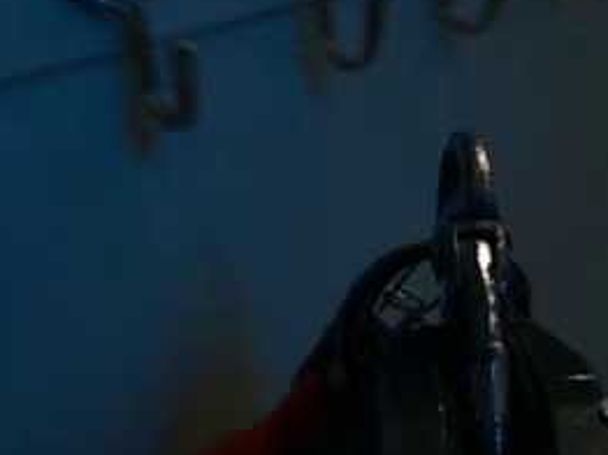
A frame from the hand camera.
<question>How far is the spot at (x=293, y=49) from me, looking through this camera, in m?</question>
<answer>It's roughly 0.194m from the lens.</answer>
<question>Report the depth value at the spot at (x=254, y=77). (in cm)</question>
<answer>18.9cm, roughly.</answer>
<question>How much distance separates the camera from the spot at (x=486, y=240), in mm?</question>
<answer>I'd estimate 105mm.</answer>
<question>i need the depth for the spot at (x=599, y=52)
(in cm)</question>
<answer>About 25.5cm from the camera.</answer>
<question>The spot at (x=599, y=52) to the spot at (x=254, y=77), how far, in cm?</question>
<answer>My estimate is 11.6cm.</answer>
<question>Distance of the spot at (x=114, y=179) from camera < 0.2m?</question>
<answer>yes</answer>
